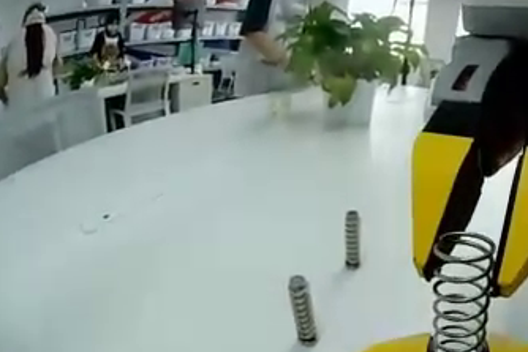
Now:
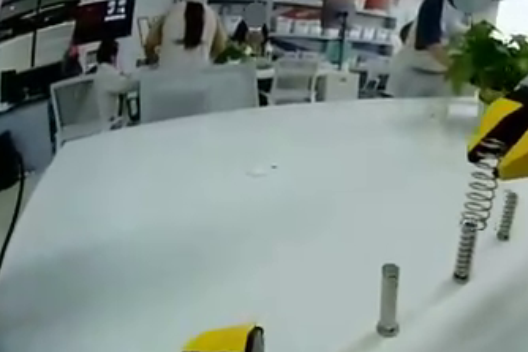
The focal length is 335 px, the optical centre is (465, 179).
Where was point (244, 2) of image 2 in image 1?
[98, 12]
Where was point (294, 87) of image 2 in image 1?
[148, 100]
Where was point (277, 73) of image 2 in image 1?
[130, 87]
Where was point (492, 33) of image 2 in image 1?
[333, 14]
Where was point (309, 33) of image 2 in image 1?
[161, 38]
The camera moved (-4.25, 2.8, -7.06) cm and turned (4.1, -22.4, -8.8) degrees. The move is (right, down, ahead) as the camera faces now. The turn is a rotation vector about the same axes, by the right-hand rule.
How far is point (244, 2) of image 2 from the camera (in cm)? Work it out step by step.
Match in image 1: (98, 12)
Lens distortion: too large to triangulate
Depth by eye ≈ 360.1 cm
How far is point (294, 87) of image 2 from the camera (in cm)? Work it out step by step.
Match in image 1: (148, 100)
Lens distortion: too large to triangulate
Depth by eye ≈ 268.9 cm
